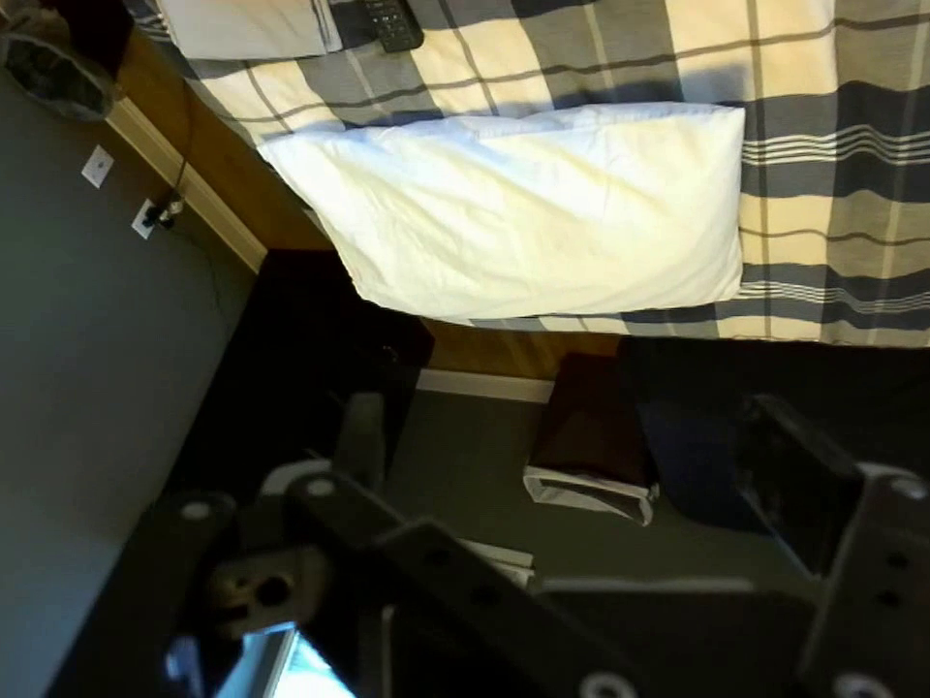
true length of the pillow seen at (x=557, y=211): 61 cm
